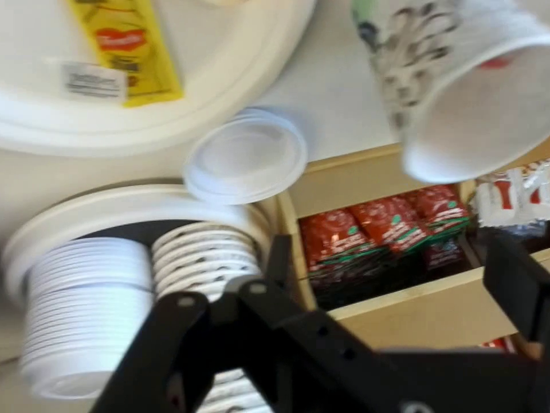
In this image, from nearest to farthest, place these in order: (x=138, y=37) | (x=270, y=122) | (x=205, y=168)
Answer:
1. (x=138, y=37)
2. (x=270, y=122)
3. (x=205, y=168)

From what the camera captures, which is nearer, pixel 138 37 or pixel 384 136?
pixel 138 37

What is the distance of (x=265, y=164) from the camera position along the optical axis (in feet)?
1.108

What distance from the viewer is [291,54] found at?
265 millimetres

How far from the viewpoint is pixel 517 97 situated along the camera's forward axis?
19.4 centimetres

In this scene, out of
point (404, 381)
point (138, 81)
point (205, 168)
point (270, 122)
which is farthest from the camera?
point (205, 168)

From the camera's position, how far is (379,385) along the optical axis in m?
0.073

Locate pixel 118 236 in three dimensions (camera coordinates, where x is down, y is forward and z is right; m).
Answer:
(0.024, 0.349, -0.124)

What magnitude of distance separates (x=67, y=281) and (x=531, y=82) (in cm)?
32.1

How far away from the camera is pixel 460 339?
0.289m

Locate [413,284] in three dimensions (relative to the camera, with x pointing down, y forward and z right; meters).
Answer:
(0.076, 0.403, 0.136)

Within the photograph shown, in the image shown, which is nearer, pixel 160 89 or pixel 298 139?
pixel 160 89

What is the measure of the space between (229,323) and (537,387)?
0.238 ft

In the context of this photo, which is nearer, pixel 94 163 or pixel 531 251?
pixel 94 163

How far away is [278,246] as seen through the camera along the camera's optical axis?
5.78 inches

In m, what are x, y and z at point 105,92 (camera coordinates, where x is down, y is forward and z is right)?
(-0.065, 0.249, -0.096)

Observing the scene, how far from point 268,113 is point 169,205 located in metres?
0.106

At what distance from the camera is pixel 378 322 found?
28.7cm

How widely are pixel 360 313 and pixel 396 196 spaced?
11.7 centimetres

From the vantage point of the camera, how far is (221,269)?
33.4cm

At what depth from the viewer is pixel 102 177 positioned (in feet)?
1.050

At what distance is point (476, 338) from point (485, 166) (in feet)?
0.472

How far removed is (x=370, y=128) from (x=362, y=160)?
36 mm
